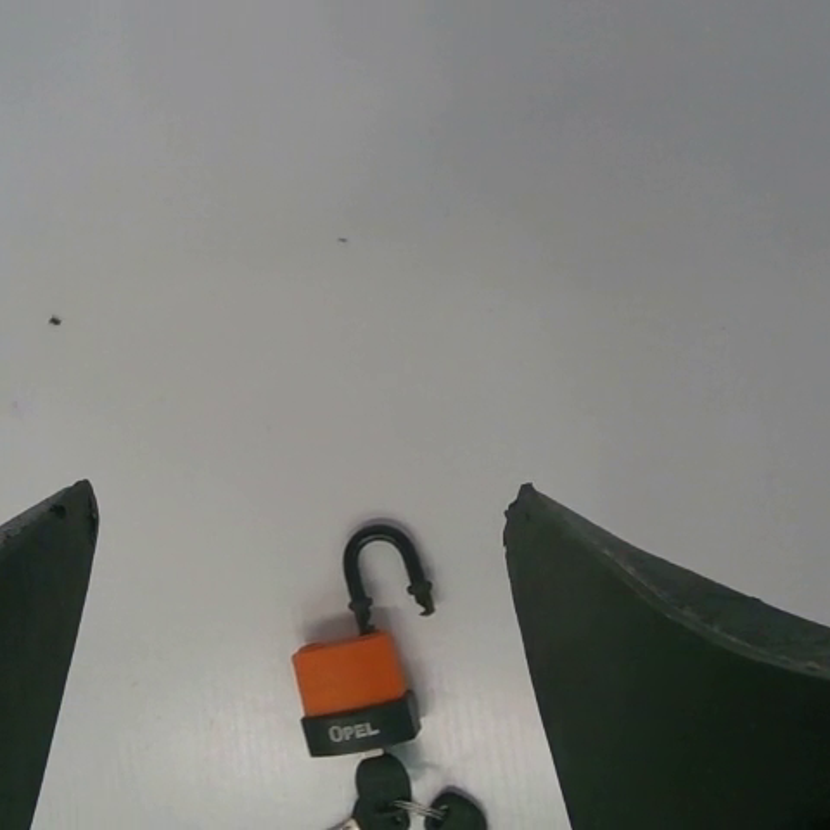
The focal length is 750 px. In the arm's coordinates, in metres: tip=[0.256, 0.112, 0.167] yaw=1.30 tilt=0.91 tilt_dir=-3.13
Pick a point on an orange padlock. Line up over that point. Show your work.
Orange padlock: at (358, 708)
Where the gripper would land: (436, 447)
Gap right in the picture ≈ -0.025 m
Gap up in the picture ≈ -0.101 m
Picture right, in the arm's axes = (cos(yaw), sin(yaw)) = (cos(1.30), sin(1.30)) = (0.267, 0.964)
Picture up, in the arm's axes = (-sin(yaw), cos(yaw)) = (-0.964, 0.267)
Move = gap right × picture right + gap up × picture up = -0.025 × (0.267, 0.964) + (-0.101) × (-0.964, 0.267) = (0.091, -0.051) m
New position = tip + move = (0.256, 0.112) + (0.091, -0.051) = (0.347, 0.061) m
Length of the move = √(0.091² + (-0.051)²) = 0.104 m
Lined up to begin with (within 0.02 m)? 0.104 ≥ 0.02, so no
